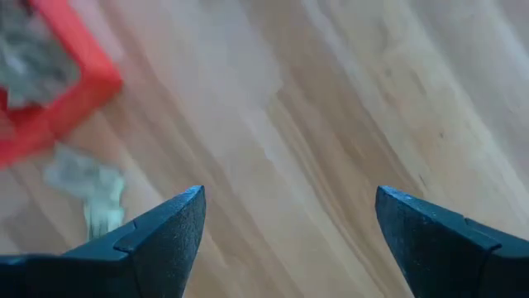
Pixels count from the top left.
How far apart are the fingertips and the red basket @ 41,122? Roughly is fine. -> 15 cm
